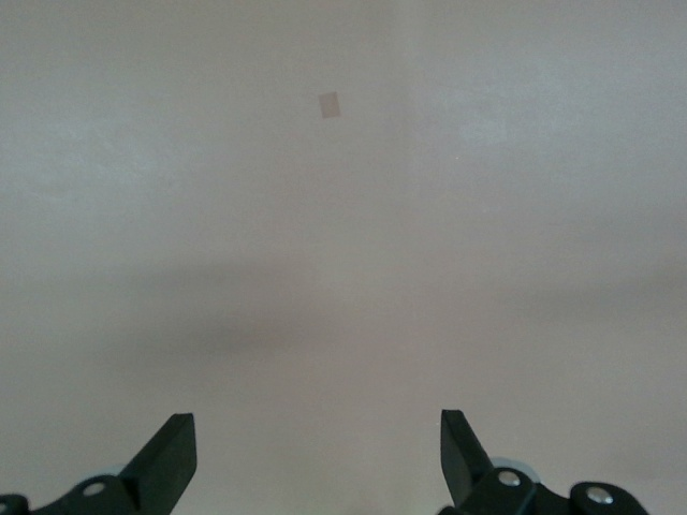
Please report the distance between the lens and point [292, 429]. (Unit: cm) Leave out the unit. Answer: 61.8
Please report the distance between the lens and point [110, 203]. (Unit: cm) Leave out the unit. Answer: 55.0
Please report the distance between the lens and point [637, 143]. (Unit: cm) Leave out the unit. Answer: 52.6
Please report the distance between the lens and point [579, 320]. (Unit: cm) Leave out the unit. Answer: 57.7
Please report the distance between the lens and point [638, 410]. (Unit: cm) Leave out the unit. Answer: 60.5
Please report the distance between the lens and point [260, 229]. (Unit: cm) Leave out the unit. Answer: 55.6
Compute the depth of point [190, 161] in camera coordinates. (Unit: cm) Leave out the unit. Answer: 53.7
Estimate how far point [579, 320] lies from point [638, 410] in the physical scene. (Unit: cm) Leave out the unit. Answer: 17.3
